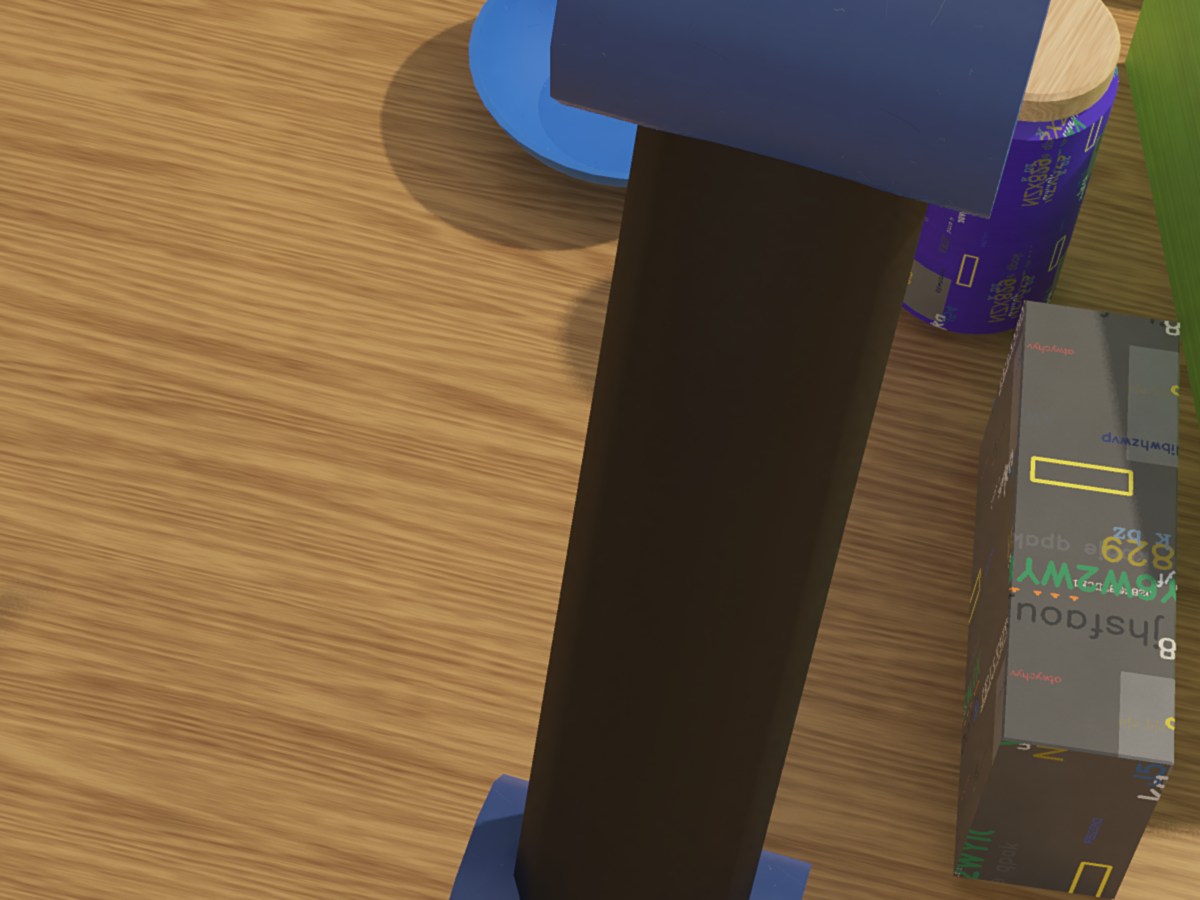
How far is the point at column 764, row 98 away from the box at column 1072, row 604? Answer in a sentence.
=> The distance from the point at column 764, row 98 to the box at column 1072, row 604 is 463 millimeters.
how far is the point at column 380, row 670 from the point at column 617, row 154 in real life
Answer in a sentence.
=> The point at column 380, row 670 lies at a distance from the point at column 617, row 154 of about 269 millimeters.
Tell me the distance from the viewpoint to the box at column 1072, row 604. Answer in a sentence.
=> The depth at the box at column 1072, row 604 is 1082 millimeters.
